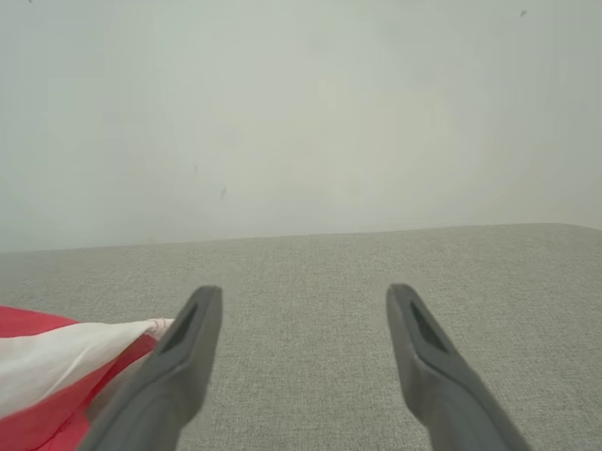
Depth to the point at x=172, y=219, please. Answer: Around 56.9 centimeters.
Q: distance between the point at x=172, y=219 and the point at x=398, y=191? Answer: That's roughly 30.3 centimeters.
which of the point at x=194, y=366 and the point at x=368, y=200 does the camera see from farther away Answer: It would be the point at x=368, y=200.
